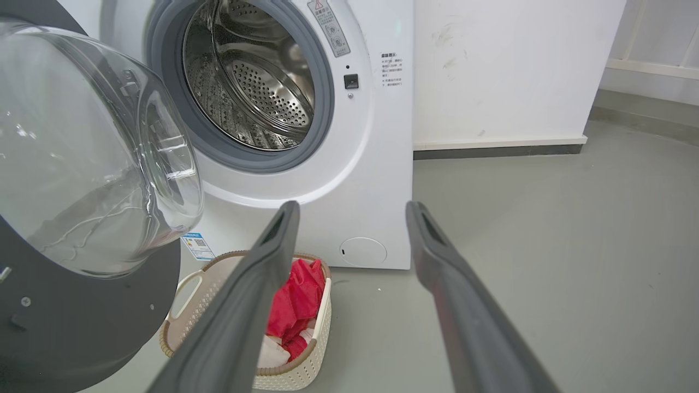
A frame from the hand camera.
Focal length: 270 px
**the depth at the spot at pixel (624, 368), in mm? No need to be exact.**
It's roughly 457 mm from the lens.

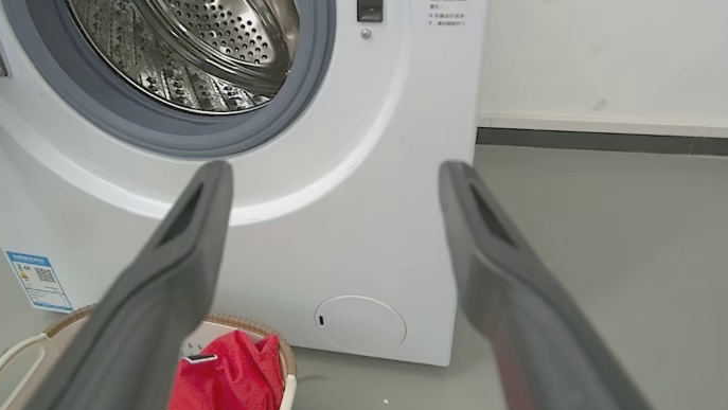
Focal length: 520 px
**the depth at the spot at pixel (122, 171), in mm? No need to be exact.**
It's roughly 593 mm from the lens.

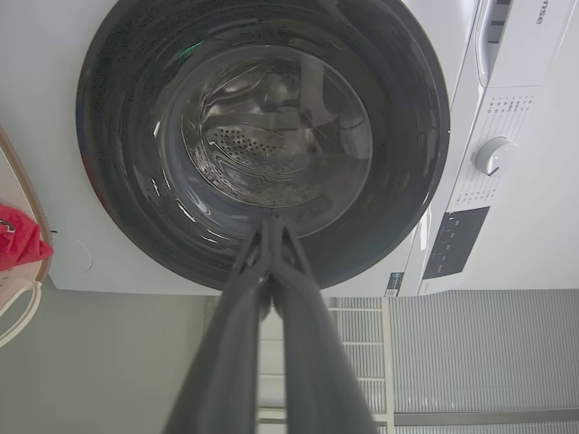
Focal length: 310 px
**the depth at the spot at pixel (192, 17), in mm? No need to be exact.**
It's roughly 331 mm from the lens.

